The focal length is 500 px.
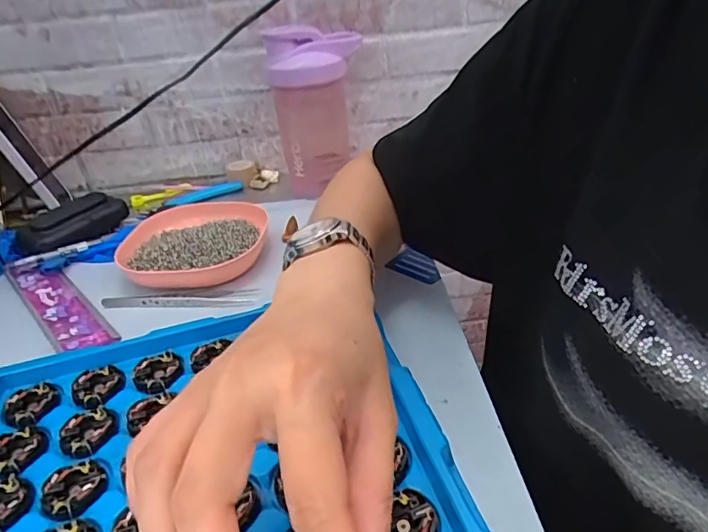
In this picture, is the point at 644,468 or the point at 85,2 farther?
the point at 85,2

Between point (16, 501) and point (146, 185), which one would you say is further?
point (146, 185)

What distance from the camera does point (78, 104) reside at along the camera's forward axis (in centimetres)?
61.3

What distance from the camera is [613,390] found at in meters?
0.22

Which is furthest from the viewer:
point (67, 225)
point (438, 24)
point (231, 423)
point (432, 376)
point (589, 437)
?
point (438, 24)

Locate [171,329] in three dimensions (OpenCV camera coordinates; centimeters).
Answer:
(-13.0, 4.6, 35.6)

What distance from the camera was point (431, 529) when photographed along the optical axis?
9.15 inches

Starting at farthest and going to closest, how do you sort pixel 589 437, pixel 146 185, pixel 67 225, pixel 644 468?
pixel 146 185, pixel 67 225, pixel 589 437, pixel 644 468

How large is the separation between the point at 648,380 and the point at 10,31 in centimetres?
71.3

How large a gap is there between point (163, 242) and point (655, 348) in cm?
40.6

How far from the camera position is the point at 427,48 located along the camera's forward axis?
595 millimetres

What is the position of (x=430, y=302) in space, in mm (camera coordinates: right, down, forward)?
(62, 30, 401)

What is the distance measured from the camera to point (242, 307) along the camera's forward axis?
41.7 cm

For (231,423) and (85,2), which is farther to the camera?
(85,2)

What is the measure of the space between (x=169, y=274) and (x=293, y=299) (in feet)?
0.75

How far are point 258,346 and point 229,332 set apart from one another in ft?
0.61

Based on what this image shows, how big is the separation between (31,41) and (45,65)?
0.090ft

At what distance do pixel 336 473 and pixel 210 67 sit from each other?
0.53m

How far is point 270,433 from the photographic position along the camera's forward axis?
0.17 meters

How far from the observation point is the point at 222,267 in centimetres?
42.5

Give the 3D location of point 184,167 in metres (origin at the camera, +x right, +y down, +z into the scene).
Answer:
(-0.222, -0.129, 0.654)

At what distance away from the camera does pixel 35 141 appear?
615 mm

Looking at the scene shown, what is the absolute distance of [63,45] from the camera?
1.881 feet
